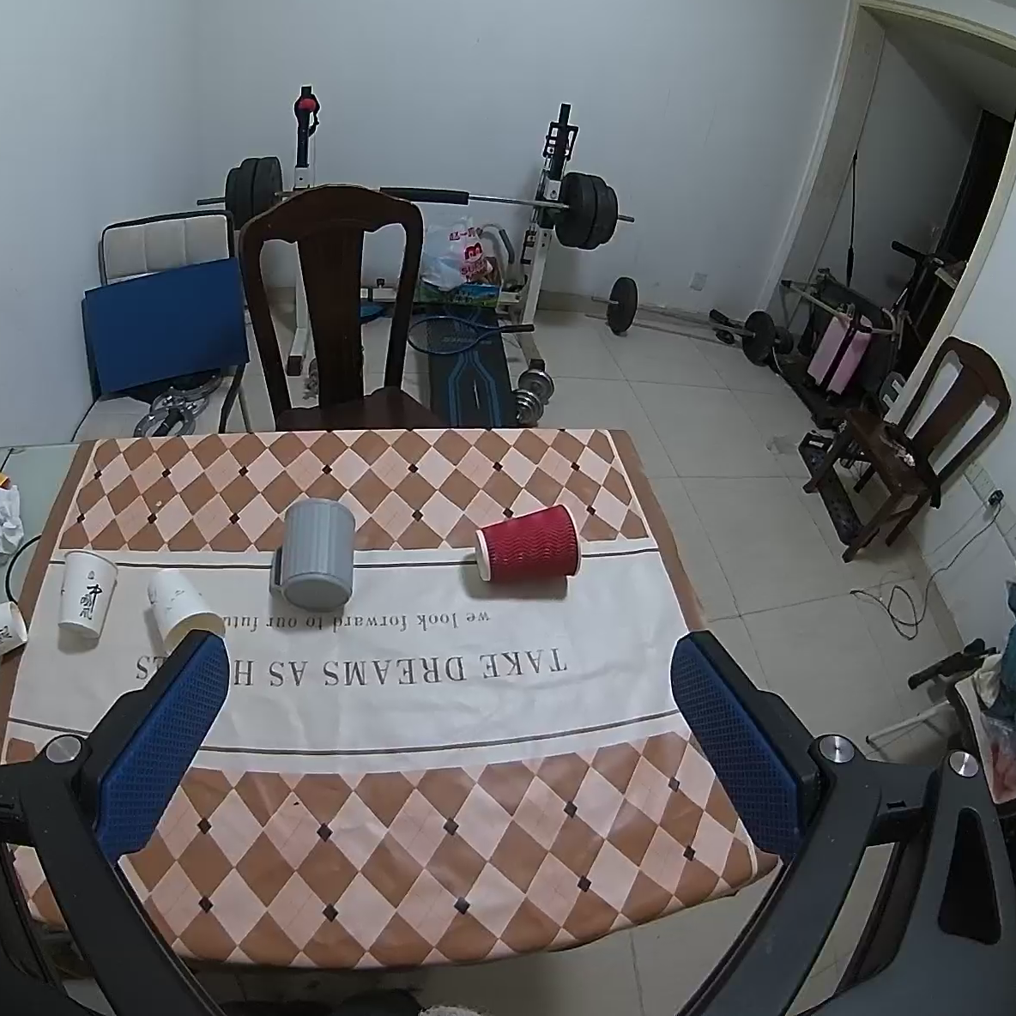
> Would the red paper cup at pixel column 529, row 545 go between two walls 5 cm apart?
no
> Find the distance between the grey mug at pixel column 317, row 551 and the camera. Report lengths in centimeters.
Estimated at 55.7 cm.
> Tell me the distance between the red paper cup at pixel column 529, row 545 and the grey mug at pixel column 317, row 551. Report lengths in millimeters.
About 241 mm.
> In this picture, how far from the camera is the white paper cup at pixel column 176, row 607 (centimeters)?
About 49.9 cm.
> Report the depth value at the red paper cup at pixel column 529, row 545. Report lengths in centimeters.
Approximately 60.5 cm.
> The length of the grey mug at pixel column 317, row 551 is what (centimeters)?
It comes to about 13.0 cm.
